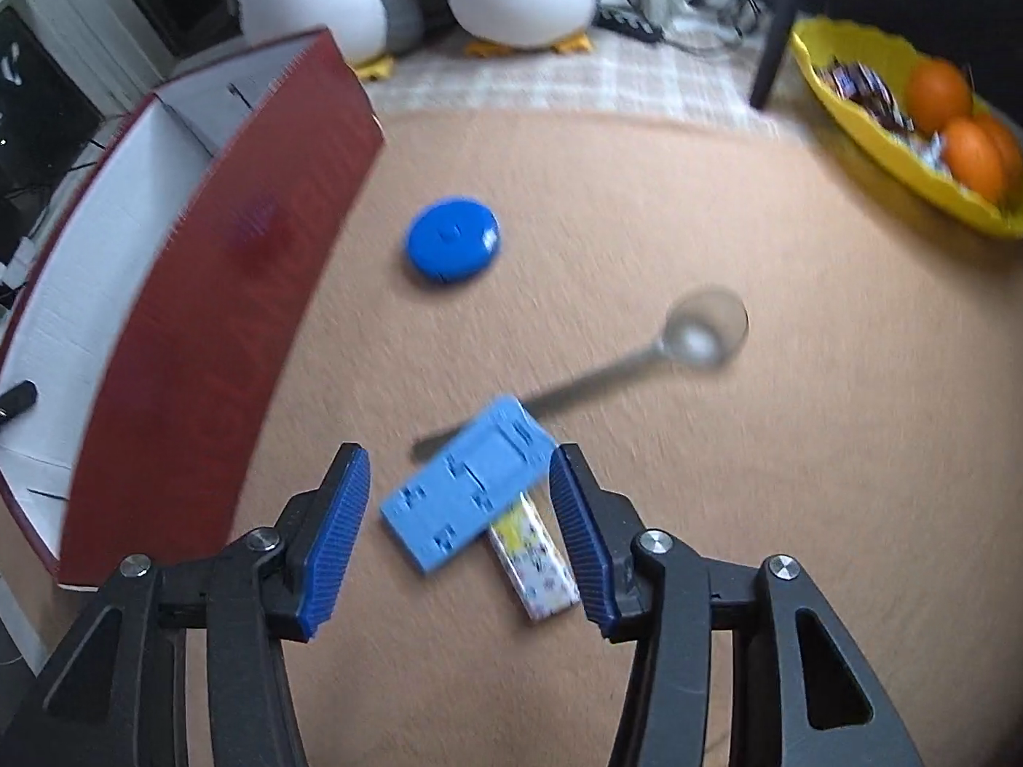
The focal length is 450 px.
Question: Hey, how wide's the round blue tape measure at 453,238 (millimetres)? No need to be exact.
Answer: 49 mm

Question: how far away is the round blue tape measure at 453,238 from the camera in this shot
(Unit: millimetres) No need to be exact.
Answer: 229 mm

